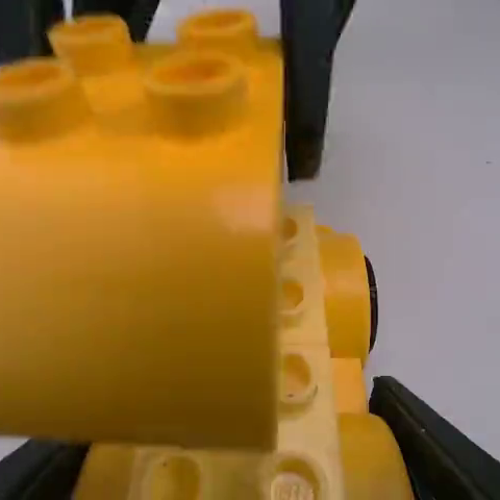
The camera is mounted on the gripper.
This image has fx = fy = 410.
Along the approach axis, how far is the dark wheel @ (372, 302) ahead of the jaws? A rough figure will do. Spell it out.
ten millimetres
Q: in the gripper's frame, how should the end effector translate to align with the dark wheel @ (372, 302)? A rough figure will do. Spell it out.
twenty-nine millimetres right and twenty-one millimetres up
